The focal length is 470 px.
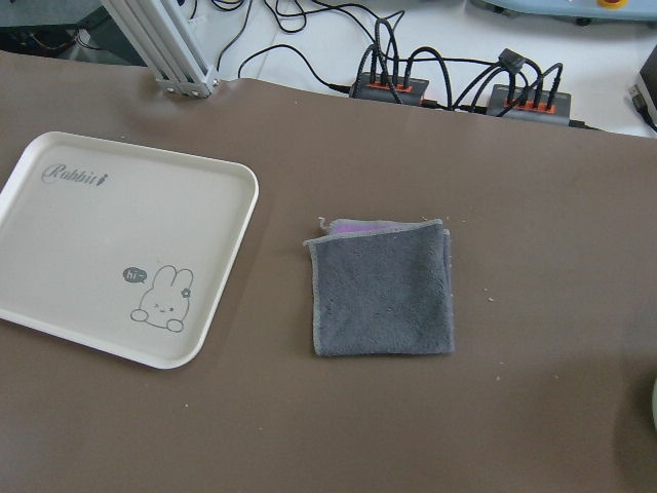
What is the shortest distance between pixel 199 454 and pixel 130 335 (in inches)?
5.32

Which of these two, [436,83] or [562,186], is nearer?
[562,186]

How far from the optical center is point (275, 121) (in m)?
0.53

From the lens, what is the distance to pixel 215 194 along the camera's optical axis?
1.669 feet

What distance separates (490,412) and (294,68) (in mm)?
527

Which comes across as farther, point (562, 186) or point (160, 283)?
point (160, 283)

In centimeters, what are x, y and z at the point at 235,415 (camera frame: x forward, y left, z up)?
(42.4, 8.4, -15.2)

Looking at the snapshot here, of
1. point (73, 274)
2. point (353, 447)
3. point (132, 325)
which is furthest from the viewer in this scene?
point (73, 274)

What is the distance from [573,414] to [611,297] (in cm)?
10.5

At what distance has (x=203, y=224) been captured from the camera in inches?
19.61

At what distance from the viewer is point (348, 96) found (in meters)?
0.65

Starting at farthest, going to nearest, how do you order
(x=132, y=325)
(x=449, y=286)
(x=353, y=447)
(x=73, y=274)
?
(x=73, y=274), (x=132, y=325), (x=449, y=286), (x=353, y=447)

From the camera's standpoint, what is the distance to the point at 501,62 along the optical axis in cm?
52.2

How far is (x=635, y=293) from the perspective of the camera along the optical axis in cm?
40.4

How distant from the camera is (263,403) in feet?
1.39

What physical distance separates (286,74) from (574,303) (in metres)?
0.49

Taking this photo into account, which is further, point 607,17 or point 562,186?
point 607,17

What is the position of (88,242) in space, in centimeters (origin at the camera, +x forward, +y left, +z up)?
(51.4, 26.1, 0.2)

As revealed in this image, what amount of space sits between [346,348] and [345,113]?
0.26m

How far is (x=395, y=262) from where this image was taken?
439 millimetres

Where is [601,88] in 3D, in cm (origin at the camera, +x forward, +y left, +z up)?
(57.7, -33.0, 19.0)

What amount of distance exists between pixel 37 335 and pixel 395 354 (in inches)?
14.34

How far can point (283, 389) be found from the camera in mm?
424
